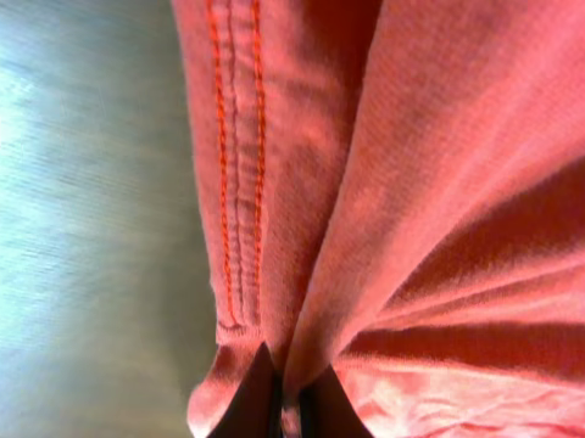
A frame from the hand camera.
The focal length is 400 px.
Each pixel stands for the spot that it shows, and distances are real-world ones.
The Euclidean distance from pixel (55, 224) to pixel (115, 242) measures 1.5 cm.
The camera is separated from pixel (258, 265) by 10.2 cm.
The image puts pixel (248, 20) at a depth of 6.6 cm.
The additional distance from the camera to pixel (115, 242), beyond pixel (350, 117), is 2.7 cm.
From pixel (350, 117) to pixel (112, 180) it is 5.5 cm.
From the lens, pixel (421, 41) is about 6.6 cm away.
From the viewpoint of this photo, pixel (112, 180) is 9.1 cm away.
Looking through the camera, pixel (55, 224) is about 10.1 cm away.
